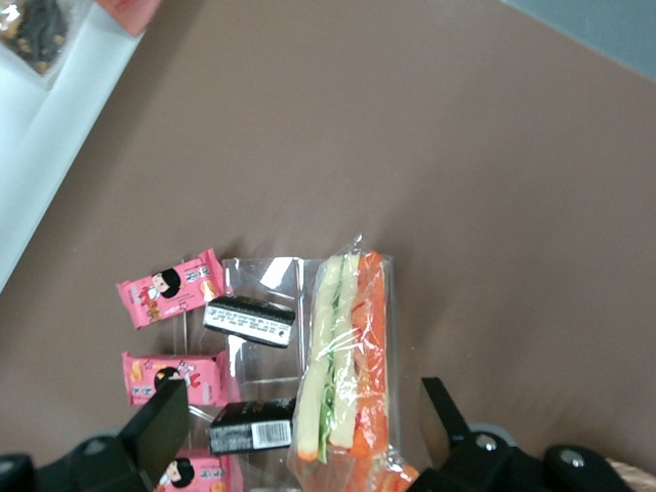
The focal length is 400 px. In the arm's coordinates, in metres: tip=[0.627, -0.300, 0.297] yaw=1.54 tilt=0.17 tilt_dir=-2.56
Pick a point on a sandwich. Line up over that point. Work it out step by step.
Sandwich: pixel (349, 354)
Where the gripper would land: (334, 329)
Gap right in the image ≈ 0.010 m
Gap up in the image ≈ -0.014 m
Image right, in the arm's axes = (cos(yaw), sin(yaw)) = (cos(1.54), sin(1.54)) = (0.031, 1.000)
Image up, in the arm's axes = (-sin(yaw), cos(yaw)) = (-1.000, 0.031)
Move = gap right × image right + gap up × image up = 0.010 × (0.031, 1.000) + (-0.014) × (-1.000, 0.031) = (0.014, 0.010) m
Target = tip + move = (0.627, -0.300) + (0.014, 0.010) = (0.641, -0.290) m
Distance to move = √(0.014² + 0.010²) = 0.017 m
Lined up already (within 0.02 m)? 0.017 < 0.02, so yes
